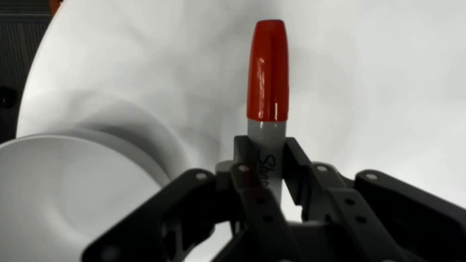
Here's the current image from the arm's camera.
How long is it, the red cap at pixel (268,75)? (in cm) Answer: close to 5.2 centimetres
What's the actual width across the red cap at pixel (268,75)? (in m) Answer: 0.020 metres or so.
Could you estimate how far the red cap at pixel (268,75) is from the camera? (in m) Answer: The camera is 0.148 metres from the red cap at pixel (268,75).
